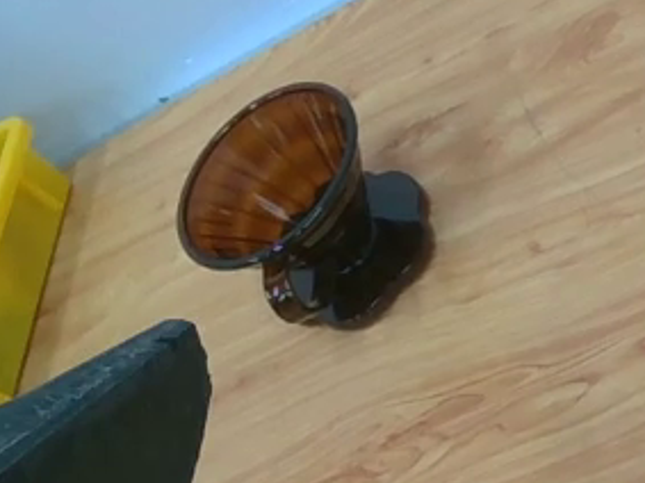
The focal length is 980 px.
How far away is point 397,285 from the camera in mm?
504

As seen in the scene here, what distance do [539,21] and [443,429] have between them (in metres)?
0.24

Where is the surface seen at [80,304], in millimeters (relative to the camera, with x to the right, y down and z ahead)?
(-151, 40, 668)

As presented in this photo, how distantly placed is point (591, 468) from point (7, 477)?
32.8cm

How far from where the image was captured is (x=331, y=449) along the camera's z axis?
476 millimetres

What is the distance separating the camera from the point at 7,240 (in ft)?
2.22

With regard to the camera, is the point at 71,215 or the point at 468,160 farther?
the point at 71,215

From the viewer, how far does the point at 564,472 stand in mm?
394

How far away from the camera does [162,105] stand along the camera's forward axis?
73.4 cm

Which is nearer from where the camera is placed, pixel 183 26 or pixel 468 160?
pixel 468 160

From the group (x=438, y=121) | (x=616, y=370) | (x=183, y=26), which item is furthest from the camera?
(x=183, y=26)

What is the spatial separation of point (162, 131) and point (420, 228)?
0.922 ft

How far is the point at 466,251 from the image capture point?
489mm

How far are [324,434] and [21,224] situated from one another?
30.6 centimetres

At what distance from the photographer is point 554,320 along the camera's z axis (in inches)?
17.10

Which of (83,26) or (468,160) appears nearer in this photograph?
(468,160)

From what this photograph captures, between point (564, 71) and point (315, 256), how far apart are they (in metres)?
0.17

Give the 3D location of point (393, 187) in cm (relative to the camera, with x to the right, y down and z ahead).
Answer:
(3.9, -2.9, 52.3)

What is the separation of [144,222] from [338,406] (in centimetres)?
24.2

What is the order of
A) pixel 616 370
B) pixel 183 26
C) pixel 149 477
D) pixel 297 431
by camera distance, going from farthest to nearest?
pixel 183 26
pixel 297 431
pixel 616 370
pixel 149 477

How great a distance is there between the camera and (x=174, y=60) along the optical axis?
0.73 m

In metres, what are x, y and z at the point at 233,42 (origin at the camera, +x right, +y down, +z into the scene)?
(-0.060, -0.142, 0.716)

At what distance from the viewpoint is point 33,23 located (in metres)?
0.71
